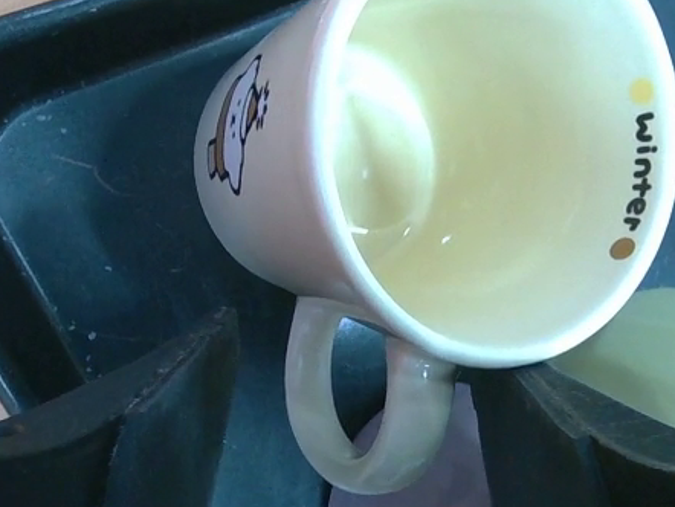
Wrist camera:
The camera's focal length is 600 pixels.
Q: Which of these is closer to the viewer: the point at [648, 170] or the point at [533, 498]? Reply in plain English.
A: The point at [533, 498] is closest.
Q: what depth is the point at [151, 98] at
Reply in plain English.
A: That's 166 mm.
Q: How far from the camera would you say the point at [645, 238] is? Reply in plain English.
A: It's 120 mm away.
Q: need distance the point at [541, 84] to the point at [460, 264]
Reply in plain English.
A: 47 mm
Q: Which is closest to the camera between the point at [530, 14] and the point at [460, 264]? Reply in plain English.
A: Pretty sure it's the point at [530, 14].
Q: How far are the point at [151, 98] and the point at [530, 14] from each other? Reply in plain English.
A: I get 102 mm.
